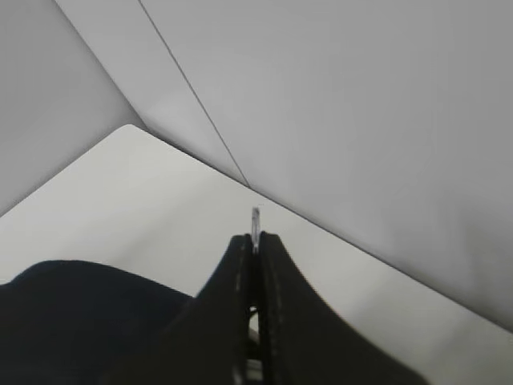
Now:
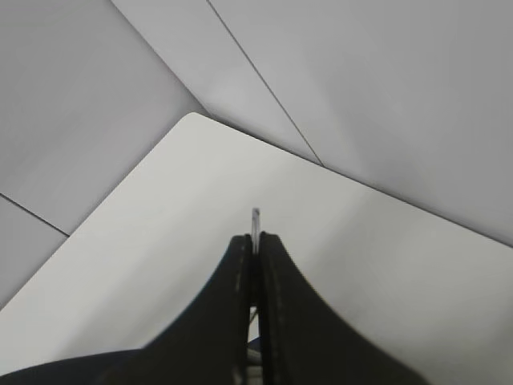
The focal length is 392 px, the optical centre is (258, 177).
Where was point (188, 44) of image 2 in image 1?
[126, 48]
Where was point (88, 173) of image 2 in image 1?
[4, 174]
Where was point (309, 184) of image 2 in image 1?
[233, 203]
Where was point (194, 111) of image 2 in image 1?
[132, 123]
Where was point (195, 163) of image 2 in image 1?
[123, 174]
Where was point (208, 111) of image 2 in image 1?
[145, 124]
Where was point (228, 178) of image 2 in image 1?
[154, 192]
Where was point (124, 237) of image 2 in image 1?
[31, 246]
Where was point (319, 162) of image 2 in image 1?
[246, 183]
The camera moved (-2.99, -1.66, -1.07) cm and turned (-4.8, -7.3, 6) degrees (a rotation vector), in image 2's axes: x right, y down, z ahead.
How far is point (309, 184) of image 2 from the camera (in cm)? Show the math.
Match in image 1: (233, 203)
Lens distortion: small
Without the rotation = (233, 203) rotated by (4.8, 7.3, -6) degrees = (284, 170)
Parallax in x = 284 - 309 = -25 px
Pixels from centre = 284 - 258 = 26 px
Depth = (focal length * move right - pixels from centre * move ahead) / parallax = (392 * (-2.99) - 26 * (-1.07)) / (-25) = (-1172.08 - (-27.82)) / (-25) = -1144.26 / (-25) = 45.8 cm
